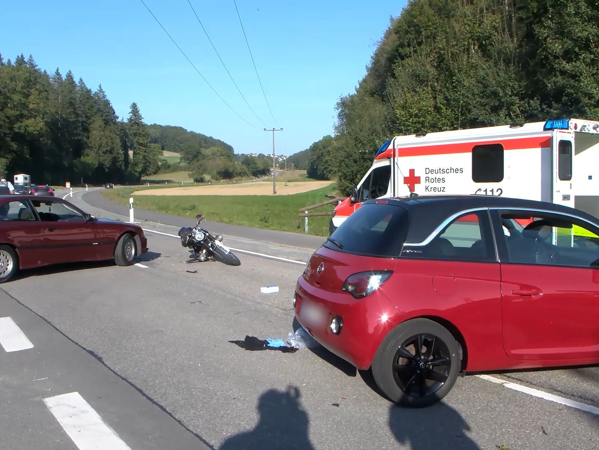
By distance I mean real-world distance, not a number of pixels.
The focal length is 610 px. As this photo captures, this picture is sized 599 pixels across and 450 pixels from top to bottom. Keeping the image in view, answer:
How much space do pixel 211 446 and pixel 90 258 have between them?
834 centimetres

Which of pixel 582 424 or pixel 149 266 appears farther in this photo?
pixel 149 266

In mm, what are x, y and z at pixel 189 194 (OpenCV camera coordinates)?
(-13416, -3724, 73534)

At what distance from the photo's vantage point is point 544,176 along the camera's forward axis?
11182 millimetres

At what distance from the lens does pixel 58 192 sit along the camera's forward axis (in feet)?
238

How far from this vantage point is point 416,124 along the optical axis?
1283 inches

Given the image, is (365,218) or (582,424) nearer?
(582,424)

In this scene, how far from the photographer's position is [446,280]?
4.87 meters

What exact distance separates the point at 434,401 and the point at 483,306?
851 millimetres

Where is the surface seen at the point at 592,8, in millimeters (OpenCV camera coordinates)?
(10219, -7550, 21462)

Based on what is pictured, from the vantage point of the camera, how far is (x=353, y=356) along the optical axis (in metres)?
4.83

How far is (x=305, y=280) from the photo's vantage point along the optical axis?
19.0 feet

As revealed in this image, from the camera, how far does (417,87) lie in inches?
1348

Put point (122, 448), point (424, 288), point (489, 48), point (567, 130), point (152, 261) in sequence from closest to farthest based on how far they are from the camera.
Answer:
point (122, 448)
point (424, 288)
point (567, 130)
point (152, 261)
point (489, 48)

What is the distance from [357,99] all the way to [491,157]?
41.4 m

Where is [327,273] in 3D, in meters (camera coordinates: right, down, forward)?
(0.24, 0.42, 5.30)

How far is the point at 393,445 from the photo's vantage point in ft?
13.5

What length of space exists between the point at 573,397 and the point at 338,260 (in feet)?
7.34

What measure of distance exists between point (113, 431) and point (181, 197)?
60.2 meters

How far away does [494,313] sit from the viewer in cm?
494

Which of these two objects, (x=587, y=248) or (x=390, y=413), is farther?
(x=587, y=248)

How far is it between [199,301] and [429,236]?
477 centimetres

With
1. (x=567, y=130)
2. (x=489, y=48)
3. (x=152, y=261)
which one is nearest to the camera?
(x=567, y=130)
